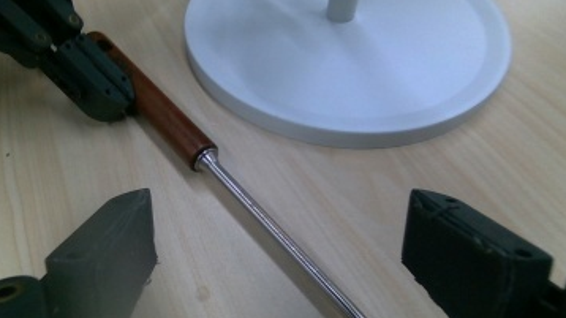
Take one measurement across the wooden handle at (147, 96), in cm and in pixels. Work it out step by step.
Actual span ≈ 1.5 cm
Endpoints: (136, 108), (156, 87)
Apparent span = √((156 - 136)² + (108 - 87)²) = 29 px
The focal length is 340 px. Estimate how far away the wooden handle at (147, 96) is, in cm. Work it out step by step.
Distance from the camera = focal length · actual span / apparent span = 340 · 1.5 / 29 = 17.6 cm
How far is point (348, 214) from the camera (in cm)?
15.8
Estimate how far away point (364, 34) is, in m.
0.212
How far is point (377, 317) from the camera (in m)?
0.134
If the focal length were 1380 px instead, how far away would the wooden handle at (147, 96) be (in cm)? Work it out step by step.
Distance from the camera = focal length · actual span / apparent span = 1380 · 1.5 / 29 = 71.4 cm
